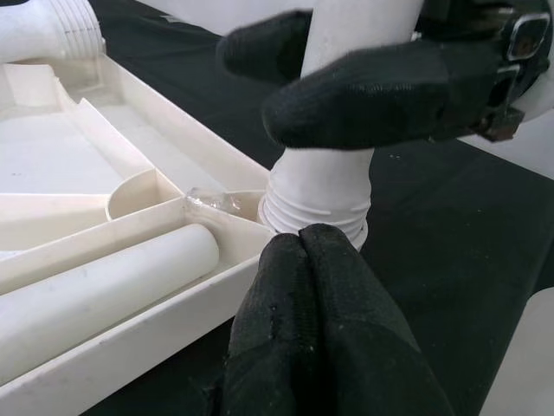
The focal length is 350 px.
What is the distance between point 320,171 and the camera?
0.160 metres

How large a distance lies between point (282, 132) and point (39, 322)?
0.379 ft

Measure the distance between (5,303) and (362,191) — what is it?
0.153 metres

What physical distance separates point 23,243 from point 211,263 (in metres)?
0.102

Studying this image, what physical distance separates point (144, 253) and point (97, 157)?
15.1 centimetres

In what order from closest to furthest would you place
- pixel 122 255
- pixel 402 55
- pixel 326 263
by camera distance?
pixel 326 263
pixel 402 55
pixel 122 255

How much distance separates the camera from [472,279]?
0.784 feet

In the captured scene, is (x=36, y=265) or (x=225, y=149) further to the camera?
(x=225, y=149)

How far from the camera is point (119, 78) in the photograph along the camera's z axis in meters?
0.341

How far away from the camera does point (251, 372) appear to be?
5.7cm

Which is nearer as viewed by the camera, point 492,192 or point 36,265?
point 36,265

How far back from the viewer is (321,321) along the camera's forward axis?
0.206 feet

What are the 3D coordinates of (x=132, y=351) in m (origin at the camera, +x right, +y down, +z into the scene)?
(-0.056, 0.054, 0.132)

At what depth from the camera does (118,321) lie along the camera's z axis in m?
0.150

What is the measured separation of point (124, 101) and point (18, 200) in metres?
0.209

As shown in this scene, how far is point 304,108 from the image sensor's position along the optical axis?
9.4 centimetres

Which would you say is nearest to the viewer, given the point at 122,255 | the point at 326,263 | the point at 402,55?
the point at 326,263

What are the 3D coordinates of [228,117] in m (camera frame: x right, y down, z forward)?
(-0.054, -0.097, 0.369)

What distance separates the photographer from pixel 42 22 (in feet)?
0.954

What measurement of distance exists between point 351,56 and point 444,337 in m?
0.173

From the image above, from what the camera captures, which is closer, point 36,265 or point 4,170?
point 36,265

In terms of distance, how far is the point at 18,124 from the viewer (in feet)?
0.980

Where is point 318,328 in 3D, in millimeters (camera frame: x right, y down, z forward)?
(7, 21, 61)
